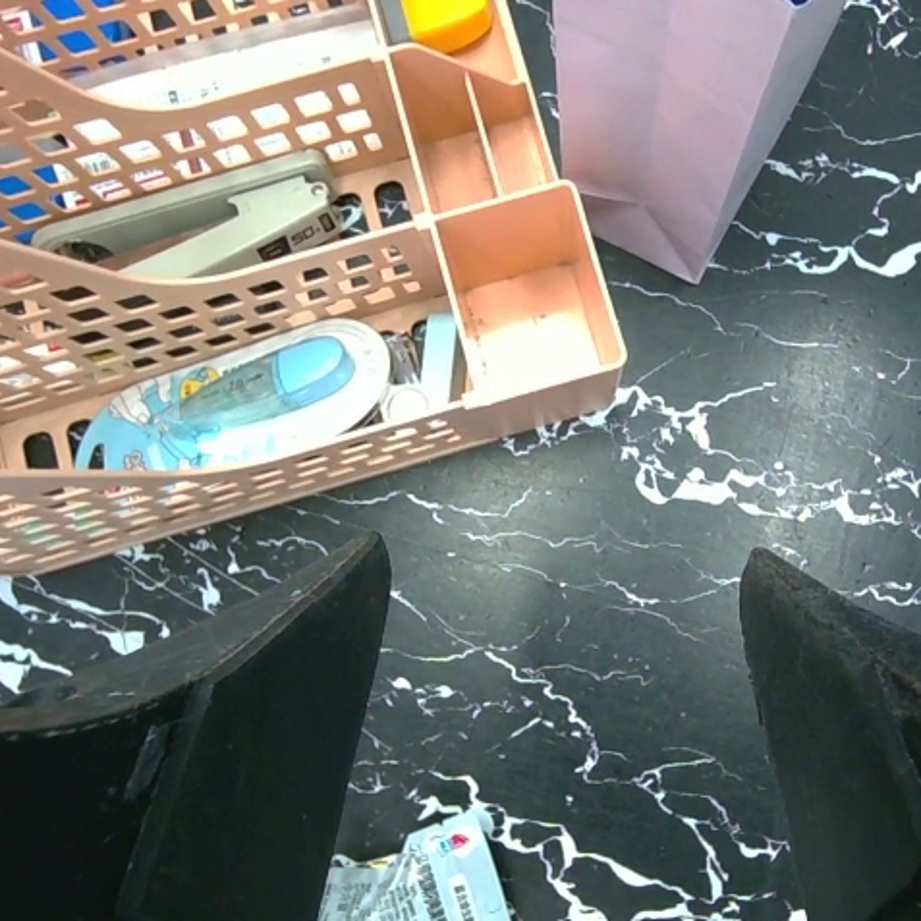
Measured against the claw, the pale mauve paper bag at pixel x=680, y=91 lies right.
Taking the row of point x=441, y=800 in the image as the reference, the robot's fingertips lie above it.
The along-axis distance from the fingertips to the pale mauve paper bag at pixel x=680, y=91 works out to 190 mm.
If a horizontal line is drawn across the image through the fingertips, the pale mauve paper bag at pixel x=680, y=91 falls above it.
